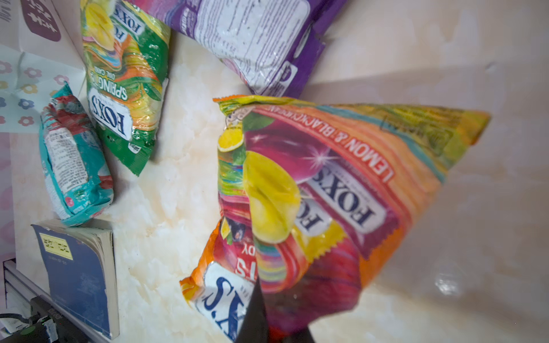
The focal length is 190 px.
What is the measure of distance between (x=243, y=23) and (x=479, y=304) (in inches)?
7.46

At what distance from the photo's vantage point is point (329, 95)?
120 mm

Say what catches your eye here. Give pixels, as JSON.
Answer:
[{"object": "orange packet", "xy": [342, 183]}]

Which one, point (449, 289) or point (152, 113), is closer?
point (449, 289)

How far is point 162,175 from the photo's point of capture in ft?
0.65

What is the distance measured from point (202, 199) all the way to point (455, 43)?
0.626 feet

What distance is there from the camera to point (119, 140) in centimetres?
20.8

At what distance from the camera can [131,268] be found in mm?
230

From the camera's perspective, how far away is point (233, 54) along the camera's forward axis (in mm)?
124

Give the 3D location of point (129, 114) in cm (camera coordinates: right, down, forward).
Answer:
(-13.5, -5.1, 18.0)

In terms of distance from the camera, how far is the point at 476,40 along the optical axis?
91 mm

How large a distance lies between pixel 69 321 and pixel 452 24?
55.4 centimetres

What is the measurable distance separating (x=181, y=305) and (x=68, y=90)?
246 mm

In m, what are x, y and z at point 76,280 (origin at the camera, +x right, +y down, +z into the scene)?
(-0.277, 0.142, 0.269)

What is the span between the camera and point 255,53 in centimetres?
11.8

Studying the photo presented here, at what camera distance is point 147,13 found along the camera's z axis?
0.466ft

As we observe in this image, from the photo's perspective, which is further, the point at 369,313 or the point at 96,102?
the point at 96,102

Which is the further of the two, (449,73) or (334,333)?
(334,333)
